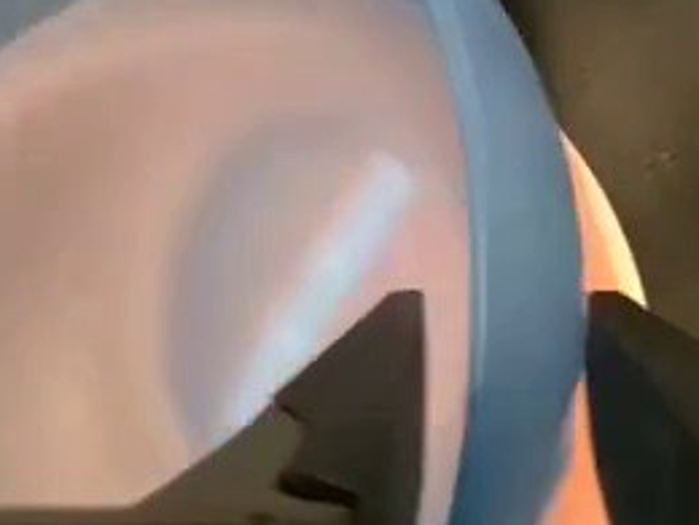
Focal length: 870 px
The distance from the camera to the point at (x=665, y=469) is 7.8 cm.
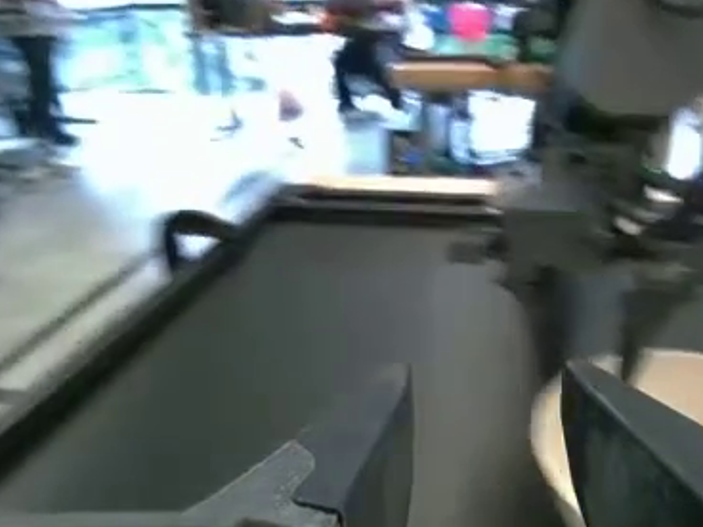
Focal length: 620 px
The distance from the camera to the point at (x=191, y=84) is 359.5 cm.
